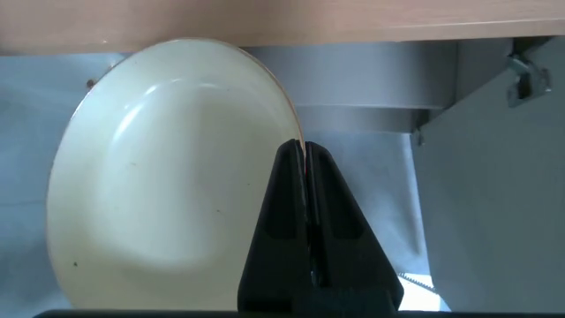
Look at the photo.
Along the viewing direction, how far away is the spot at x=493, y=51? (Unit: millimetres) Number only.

348

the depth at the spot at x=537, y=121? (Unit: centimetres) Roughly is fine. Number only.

27

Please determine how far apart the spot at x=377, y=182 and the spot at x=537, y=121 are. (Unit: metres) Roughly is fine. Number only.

0.64

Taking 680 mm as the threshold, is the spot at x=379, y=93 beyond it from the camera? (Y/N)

N

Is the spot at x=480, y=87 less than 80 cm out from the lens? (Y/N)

Y

